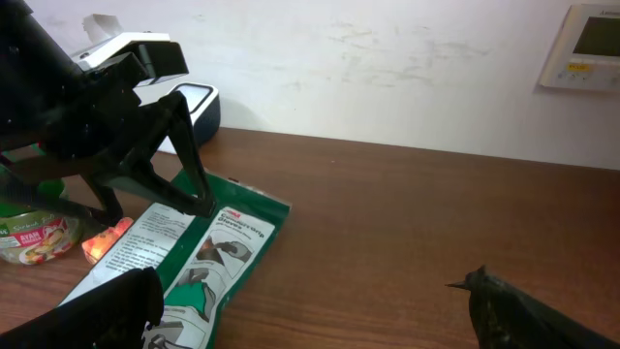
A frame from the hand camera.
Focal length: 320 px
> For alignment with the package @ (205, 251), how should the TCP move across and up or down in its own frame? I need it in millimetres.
left by 96 millimeters / down by 117 millimeters
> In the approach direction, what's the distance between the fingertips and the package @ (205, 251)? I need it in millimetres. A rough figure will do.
~164 millimeters
